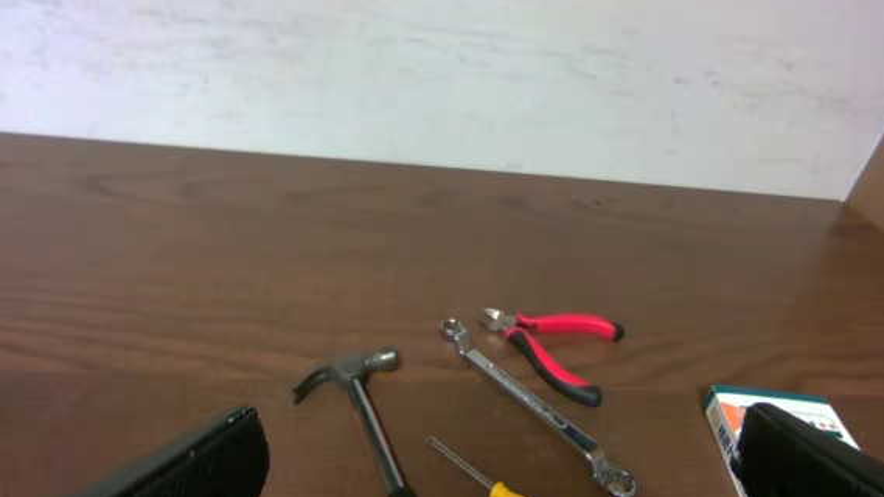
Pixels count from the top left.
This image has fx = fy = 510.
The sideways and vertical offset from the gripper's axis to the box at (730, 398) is 14.7 cm to the right and 13.6 cm down.
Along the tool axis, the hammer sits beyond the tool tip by 18.5 cm.
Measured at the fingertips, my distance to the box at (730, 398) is 26.8 cm.
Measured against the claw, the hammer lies left.
